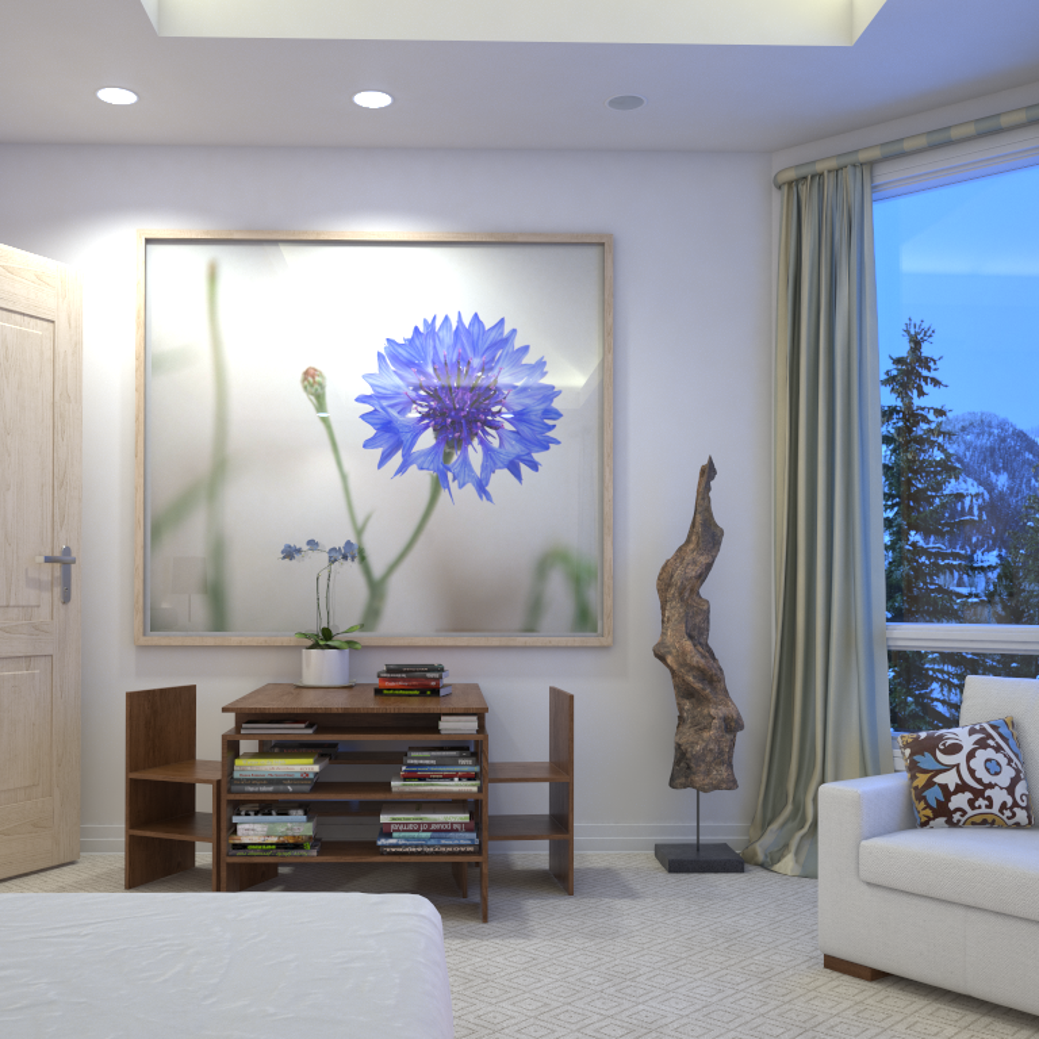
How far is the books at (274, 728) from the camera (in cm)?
341.6
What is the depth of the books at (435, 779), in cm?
344.4
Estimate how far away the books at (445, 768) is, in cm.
343.8
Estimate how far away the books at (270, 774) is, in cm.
341.8
